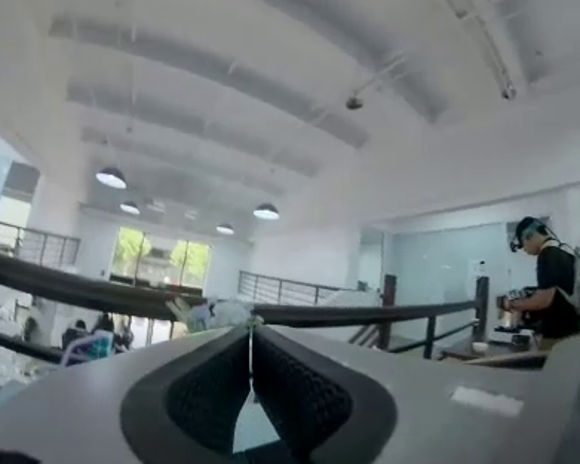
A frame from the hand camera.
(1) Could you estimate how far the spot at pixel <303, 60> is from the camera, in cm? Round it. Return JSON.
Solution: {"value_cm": 249}
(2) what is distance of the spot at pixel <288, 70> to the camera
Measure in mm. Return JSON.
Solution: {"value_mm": 2710}
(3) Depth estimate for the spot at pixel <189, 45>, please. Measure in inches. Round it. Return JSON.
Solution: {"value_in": 88}
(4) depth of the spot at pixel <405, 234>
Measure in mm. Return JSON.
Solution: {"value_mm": 5082}
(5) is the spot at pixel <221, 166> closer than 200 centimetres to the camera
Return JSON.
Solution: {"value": false}
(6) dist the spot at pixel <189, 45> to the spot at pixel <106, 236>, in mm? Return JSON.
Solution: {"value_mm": 5832}
